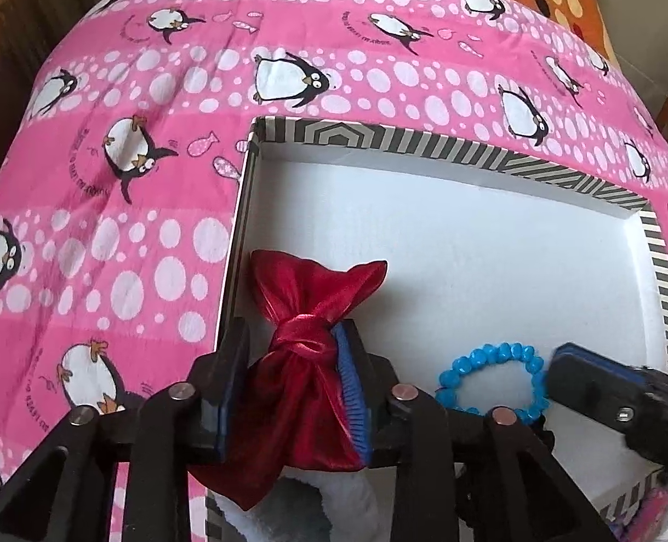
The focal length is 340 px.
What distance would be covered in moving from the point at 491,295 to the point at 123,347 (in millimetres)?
195

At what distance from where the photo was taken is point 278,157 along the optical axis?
0.18 metres

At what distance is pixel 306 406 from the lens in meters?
0.10

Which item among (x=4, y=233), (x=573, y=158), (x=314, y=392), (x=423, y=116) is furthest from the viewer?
(x=573, y=158)

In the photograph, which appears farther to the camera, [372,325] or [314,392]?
[372,325]

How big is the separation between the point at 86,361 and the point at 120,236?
69 mm

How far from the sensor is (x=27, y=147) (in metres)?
0.15

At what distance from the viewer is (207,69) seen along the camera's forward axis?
194 mm

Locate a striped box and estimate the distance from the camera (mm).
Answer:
(503,154), 173 mm

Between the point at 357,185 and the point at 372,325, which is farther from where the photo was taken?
the point at 357,185

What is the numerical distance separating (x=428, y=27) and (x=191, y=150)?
229 mm

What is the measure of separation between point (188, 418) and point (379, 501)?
113 mm

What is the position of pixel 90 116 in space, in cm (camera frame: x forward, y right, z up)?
(16.3, -15.9, 10.2)

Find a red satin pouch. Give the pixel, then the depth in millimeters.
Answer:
(306, 323), 118 millimeters

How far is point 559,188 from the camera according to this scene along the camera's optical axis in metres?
0.20

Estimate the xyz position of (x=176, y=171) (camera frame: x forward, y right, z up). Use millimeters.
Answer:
(173, -89, 57)

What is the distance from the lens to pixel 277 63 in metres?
0.20

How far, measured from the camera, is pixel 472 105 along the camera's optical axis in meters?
0.22

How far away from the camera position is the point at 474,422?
7.7 cm

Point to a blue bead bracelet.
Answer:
[491, 378]

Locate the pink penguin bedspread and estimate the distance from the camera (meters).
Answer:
(102,231), 0.152 meters
